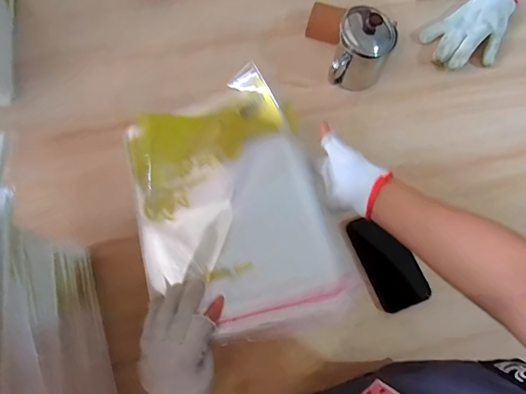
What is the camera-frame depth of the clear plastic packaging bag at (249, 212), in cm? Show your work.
Opposite edges: (238, 74), (340, 313)
True size across the line of sight ≈ 33.6 cm
Apparent size = √((340 − 238)² + (313 − 74)²) = 260 px
Focal length ≈ 360 px
Depth = focal length × true size / apparent size = 360 × 33.6 / 260 = 46.5 cm
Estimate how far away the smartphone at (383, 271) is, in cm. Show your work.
Opposite edges: (361, 217), (404, 309)
True size across the line of sight ≈ 15.8 cm
Apparent size = √((404 − 361)² + (309 − 217)²) = 102 px
Depth = focal length × true size / apparent size = 360 × 15.8 / 102 = 55.8 cm
